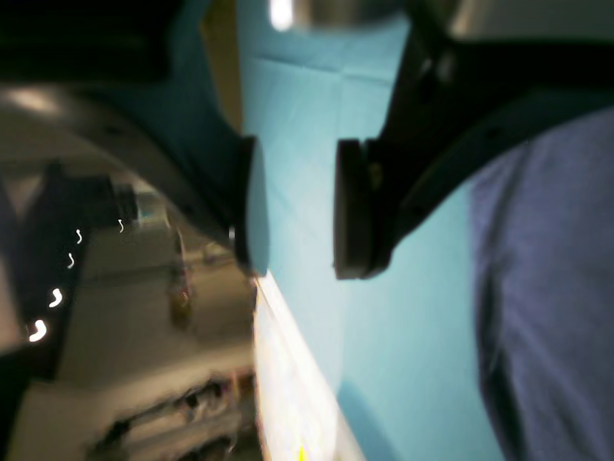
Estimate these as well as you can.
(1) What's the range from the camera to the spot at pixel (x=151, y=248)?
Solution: Roughly 13.5 ft
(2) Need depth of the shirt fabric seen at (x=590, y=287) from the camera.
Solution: Roughly 0.6 ft
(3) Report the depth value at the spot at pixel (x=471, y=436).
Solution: Roughly 0.9 ft
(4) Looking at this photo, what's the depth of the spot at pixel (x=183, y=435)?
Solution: Roughly 4.9 ft
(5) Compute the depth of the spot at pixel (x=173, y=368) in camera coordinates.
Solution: Roughly 12.0 ft
